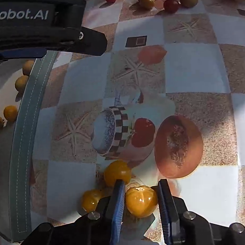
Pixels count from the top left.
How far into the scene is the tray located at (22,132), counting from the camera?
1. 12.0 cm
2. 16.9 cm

2

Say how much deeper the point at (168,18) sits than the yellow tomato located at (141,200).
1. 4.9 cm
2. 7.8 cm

2

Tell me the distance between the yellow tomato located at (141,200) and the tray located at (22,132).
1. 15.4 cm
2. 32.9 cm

1

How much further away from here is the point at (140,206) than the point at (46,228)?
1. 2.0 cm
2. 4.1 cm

2

